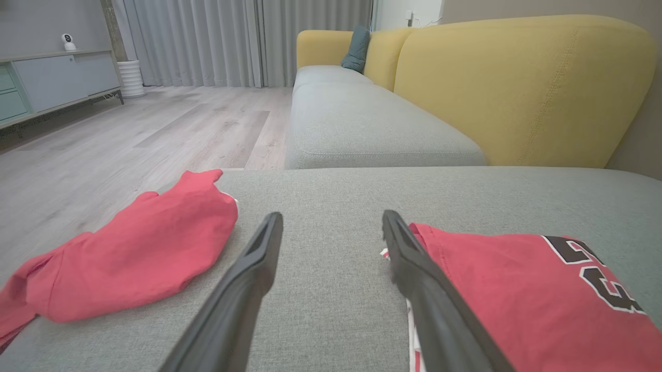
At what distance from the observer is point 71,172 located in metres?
1.222

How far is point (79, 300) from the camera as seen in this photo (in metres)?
0.209

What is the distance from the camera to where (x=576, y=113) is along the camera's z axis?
583 millimetres

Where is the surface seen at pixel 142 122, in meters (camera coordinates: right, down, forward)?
(-1.494, -0.595, 1.952)

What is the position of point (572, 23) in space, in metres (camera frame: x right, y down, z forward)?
(0.556, -0.403, 0.542)

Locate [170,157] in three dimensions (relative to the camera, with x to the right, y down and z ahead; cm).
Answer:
(-90.0, -22.4, 140.0)

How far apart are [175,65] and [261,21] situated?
4.246 feet

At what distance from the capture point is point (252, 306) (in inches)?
2.91

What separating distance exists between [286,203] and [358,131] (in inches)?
16.92

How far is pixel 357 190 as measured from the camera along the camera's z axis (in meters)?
0.400

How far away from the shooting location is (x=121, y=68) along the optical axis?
2.533 metres

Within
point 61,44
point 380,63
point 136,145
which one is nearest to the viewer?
point 136,145

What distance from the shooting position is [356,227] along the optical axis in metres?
0.317

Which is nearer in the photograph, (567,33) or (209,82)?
(567,33)

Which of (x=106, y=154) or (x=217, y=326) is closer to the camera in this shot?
(x=217, y=326)

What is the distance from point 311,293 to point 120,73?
3258 mm

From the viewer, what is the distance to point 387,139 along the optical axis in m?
0.693

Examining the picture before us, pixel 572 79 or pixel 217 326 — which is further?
pixel 572 79

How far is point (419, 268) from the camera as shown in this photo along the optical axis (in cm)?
7.6

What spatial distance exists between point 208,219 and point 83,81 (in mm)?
2714

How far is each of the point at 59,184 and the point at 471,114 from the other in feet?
5.824

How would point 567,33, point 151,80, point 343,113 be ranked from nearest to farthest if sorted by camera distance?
point 567,33 → point 343,113 → point 151,80

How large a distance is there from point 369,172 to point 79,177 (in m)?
1.479
